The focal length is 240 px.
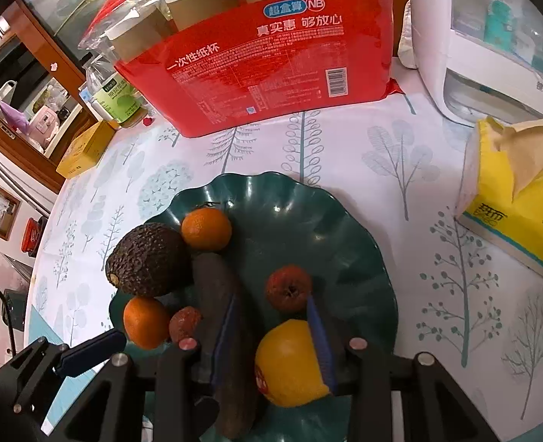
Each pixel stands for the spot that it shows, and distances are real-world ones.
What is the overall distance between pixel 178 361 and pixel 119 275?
113 mm

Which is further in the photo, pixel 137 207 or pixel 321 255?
pixel 137 207

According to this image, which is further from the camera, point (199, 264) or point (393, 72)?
point (393, 72)

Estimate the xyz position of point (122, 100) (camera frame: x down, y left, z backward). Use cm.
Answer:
(-23.6, 28.0, -33.5)

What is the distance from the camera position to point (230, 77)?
198mm

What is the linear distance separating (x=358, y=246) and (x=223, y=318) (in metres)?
0.10

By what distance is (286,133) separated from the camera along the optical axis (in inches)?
9.58

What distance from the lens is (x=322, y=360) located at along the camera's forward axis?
76mm

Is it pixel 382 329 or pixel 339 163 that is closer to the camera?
pixel 382 329

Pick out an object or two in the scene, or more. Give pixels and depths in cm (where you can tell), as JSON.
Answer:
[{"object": "dark green wavy plate", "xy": [347, 243], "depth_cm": 15.1}, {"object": "yellow tissue box", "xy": [519, 212]}, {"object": "dark banana", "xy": [216, 279], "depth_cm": 14.9}, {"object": "lemon", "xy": [289, 361], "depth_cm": 10.1}, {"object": "avocado", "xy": [146, 260], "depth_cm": 14.7}]

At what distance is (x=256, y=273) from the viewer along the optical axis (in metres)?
0.17

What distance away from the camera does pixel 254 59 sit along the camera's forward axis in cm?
18.0

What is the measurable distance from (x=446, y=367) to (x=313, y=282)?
0.410 feet

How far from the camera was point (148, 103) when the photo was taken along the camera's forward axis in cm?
34.5

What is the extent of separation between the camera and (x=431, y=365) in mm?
55

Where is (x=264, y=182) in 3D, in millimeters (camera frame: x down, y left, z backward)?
(-31, 5, -189)

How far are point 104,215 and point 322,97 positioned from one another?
0.34m

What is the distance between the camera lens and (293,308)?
13.8 centimetres
